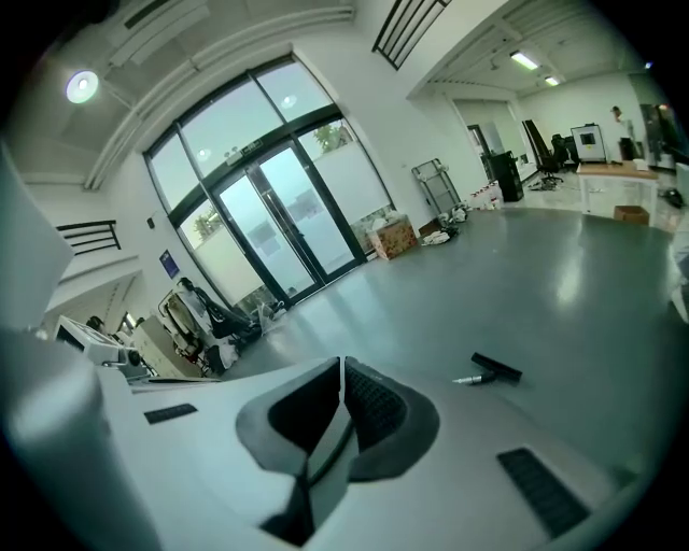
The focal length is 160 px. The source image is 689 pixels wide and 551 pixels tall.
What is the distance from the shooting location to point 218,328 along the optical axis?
207.4 cm

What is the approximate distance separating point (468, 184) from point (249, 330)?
4.786 metres

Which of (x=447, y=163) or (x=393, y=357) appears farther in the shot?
(x=447, y=163)

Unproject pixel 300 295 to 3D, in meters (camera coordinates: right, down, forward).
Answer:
(-0.738, 0.306, 2.808)

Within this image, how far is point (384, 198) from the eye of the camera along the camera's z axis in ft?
8.516

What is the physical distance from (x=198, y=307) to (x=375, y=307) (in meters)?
2.508

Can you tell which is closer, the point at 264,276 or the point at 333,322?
the point at 333,322

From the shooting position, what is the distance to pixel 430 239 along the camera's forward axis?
209.1cm

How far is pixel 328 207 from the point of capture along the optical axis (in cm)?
246.1

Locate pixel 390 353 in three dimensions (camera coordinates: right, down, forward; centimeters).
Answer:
(32.4, 51.6, 103.4)

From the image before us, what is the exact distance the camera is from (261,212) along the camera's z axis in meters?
2.310

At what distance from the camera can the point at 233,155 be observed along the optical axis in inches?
74.36

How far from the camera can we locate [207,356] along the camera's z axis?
1.972 m

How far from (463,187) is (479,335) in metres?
2.985

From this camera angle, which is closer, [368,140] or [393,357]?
[393,357]

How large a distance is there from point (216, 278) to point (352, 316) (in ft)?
8.139

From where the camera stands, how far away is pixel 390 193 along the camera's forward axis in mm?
2493
